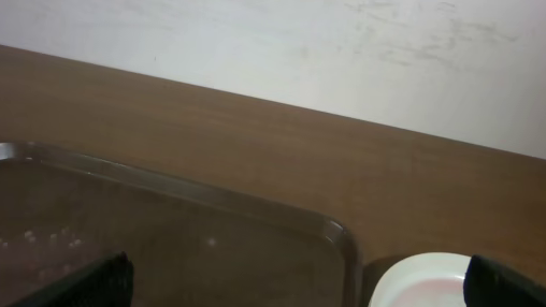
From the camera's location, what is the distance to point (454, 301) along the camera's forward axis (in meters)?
0.297

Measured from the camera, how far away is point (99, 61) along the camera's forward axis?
0.673 metres

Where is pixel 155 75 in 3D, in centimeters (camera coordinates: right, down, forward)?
(-21.9, -14.7, 66.5)

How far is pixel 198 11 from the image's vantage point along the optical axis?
0.589m

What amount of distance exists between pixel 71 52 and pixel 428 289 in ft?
2.329

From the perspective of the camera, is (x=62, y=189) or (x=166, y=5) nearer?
(x=62, y=189)

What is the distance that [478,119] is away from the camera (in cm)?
57.8

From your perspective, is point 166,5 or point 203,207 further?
point 166,5

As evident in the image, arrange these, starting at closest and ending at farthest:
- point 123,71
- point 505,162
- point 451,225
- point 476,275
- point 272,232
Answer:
point 476,275 < point 272,232 < point 451,225 < point 505,162 < point 123,71

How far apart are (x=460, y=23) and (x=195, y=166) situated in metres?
0.449

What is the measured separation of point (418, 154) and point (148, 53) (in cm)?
50.3

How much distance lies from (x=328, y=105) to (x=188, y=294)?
1.409 feet

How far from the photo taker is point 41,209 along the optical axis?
0.339 m

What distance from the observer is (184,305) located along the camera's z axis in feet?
0.890

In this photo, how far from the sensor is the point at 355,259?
0.316 metres

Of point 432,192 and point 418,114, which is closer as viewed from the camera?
point 432,192

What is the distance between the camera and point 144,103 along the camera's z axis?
56.6 centimetres

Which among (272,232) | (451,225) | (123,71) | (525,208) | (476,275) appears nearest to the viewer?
(476,275)

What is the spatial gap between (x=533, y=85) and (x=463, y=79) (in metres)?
0.110

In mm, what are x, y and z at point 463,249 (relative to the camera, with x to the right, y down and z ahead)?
(205, 103, 362)

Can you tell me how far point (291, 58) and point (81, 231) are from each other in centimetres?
41.2

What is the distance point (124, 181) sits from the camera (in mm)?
387

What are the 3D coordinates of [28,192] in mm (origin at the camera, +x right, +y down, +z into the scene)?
(-238, 38, 357)
